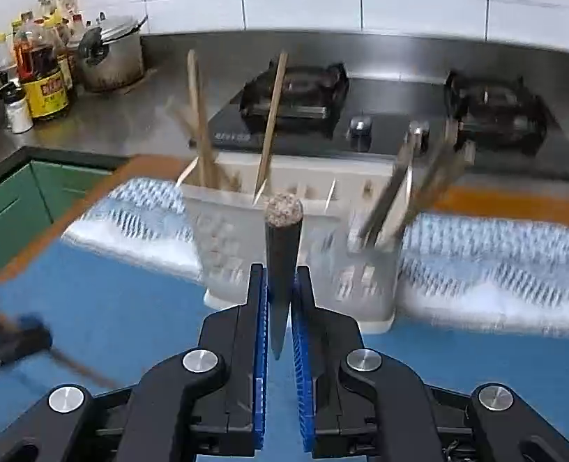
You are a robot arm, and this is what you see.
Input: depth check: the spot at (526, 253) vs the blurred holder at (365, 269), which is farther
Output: The spot at (526, 253)
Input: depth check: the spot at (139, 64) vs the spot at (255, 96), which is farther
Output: The spot at (139, 64)
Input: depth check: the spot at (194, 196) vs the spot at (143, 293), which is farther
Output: The spot at (143, 293)
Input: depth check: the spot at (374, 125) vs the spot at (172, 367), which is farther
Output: The spot at (374, 125)
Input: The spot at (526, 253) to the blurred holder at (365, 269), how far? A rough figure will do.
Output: 237 millimeters
